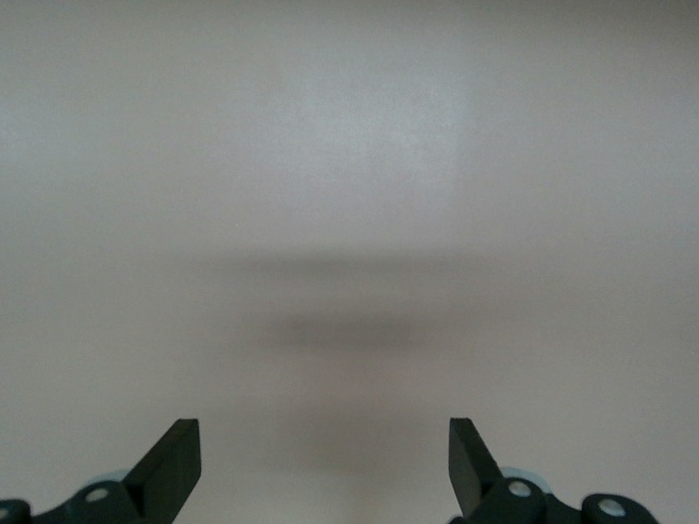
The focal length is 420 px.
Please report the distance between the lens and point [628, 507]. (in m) 0.094 metres
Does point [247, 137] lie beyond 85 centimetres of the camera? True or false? false
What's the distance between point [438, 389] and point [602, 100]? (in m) 0.397 metres
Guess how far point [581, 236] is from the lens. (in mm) 510 millimetres
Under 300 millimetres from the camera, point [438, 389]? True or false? false
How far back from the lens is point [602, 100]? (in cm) 47.9 centimetres
